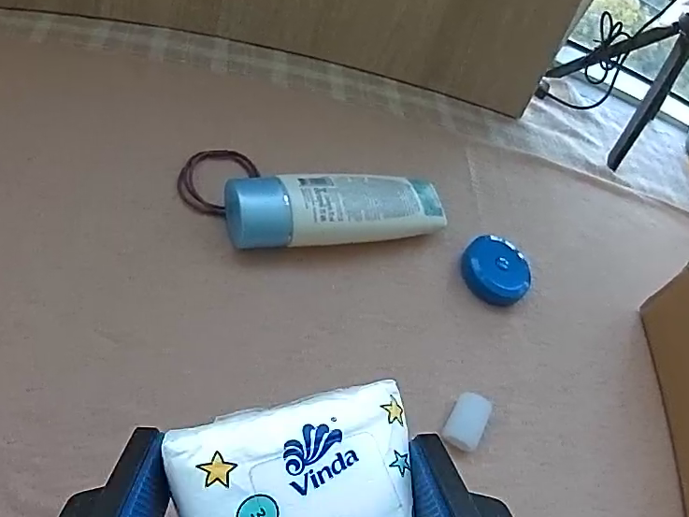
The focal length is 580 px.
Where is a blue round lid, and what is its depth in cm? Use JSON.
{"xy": [499, 275], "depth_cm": 34.9}
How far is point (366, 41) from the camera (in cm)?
43.1
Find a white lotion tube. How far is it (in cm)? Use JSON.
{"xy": [271, 212], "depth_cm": 30.9}
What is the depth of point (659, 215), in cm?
47.4
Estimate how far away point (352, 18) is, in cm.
41.5
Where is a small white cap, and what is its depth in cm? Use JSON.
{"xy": [468, 419], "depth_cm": 29.0}
